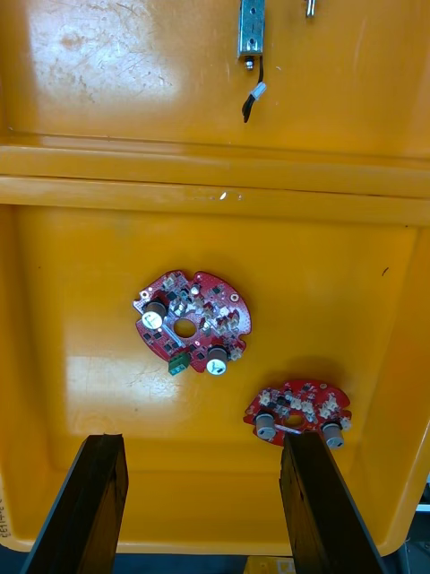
with the circuit board at (217,314) as reference, is the silver cylinder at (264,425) up or down in the image
Answer: down
The silver cylinder is where the yellow bin at (114,150) needs to go. Does it have to move closer to the camera or farther from the camera?
Answer: farther
Versus the yellow bin at (114,150), is the circuit board at (217,314) further right or further left in the image?
Answer: right
